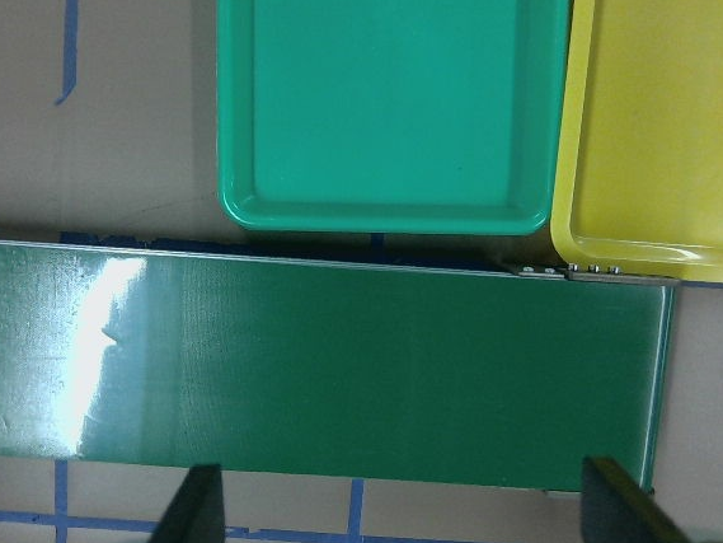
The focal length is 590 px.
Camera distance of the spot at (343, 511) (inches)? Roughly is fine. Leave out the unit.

20

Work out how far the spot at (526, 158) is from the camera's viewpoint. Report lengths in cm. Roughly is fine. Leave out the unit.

45

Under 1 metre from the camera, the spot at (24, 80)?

Yep

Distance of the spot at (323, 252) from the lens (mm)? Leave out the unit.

468

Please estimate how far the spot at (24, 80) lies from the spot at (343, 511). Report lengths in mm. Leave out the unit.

428

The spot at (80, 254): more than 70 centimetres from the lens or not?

Nope

